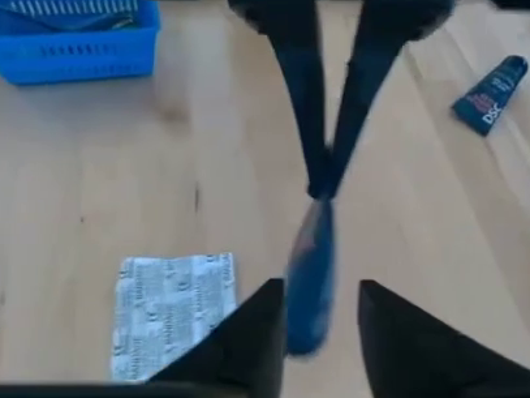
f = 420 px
Prompt: Is the basket at <41, 59> leftward or rightward of the gripper? Tell me briefly.
Response: For the basket at <41, 59>, it's left.

Prompt: Range to the basket at <41, 59>? Tell me briefly.
Response: Estimated at 35.7 cm.

Prompt: Up or down from the gripper's aim in the wrist cam: how far to the basket at <41, 59>? Tell me briefly.
Response: Jog 6.3 cm up.

